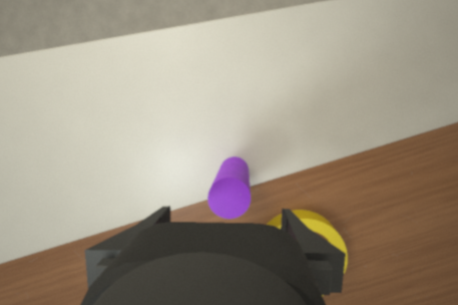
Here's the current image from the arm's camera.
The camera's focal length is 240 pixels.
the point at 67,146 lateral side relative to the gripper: Left.
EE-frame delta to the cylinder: Right: 0.1 centimeters, up: 1.0 centimeters, forward: 2.9 centimeters.
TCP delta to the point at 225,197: Left: 0.3 centimeters, up: 0.4 centimeters, forward: 2.9 centimeters.
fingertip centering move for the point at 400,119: Right: 19.0 centimeters, up: 6.1 centimeters.
